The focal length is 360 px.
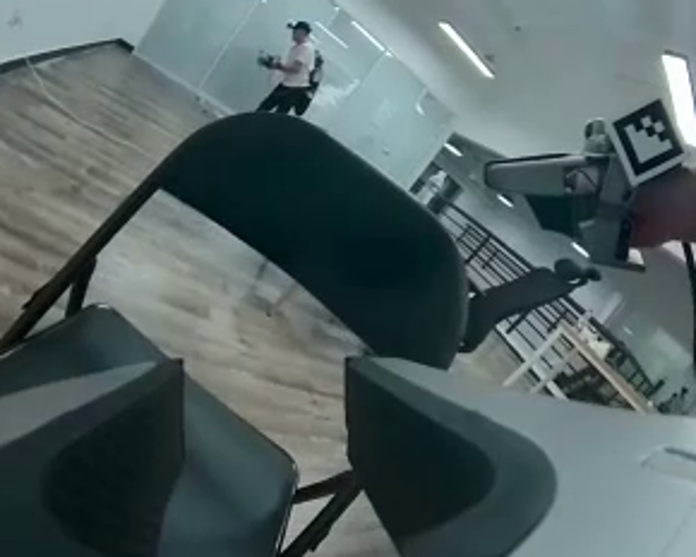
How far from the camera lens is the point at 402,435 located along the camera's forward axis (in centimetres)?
8.4

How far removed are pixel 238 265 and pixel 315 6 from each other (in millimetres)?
4290

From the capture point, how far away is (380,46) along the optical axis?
465.8 centimetres

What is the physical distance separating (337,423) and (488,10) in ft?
18.097

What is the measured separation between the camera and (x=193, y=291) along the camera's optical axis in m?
1.326

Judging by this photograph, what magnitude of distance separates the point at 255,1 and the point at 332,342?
14.768 feet

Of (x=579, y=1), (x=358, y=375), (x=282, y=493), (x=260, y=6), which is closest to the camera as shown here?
(x=358, y=375)

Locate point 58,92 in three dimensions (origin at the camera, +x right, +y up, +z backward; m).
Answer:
(-1.674, 1.030, -1.490)

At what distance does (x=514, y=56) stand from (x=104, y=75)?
232.03 inches

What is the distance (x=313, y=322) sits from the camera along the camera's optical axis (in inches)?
72.92

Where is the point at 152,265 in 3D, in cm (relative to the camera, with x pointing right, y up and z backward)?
(-72.3, 2.5, -123.9)

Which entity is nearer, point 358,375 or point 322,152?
point 358,375

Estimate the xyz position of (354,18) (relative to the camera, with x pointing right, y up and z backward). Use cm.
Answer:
(24.0, 358.7, -428.4)

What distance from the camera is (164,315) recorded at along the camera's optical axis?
111.7cm

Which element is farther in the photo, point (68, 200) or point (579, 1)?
point (579, 1)

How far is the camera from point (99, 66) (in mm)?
2313

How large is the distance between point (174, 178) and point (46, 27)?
2.197 metres

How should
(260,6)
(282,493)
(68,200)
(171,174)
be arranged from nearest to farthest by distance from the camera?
(171,174), (282,493), (68,200), (260,6)

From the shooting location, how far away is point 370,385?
9.2 cm

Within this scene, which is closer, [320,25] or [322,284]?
[322,284]

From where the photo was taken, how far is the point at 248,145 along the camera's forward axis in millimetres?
412

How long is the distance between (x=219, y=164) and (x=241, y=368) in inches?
37.94

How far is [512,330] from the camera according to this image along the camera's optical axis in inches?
185.76
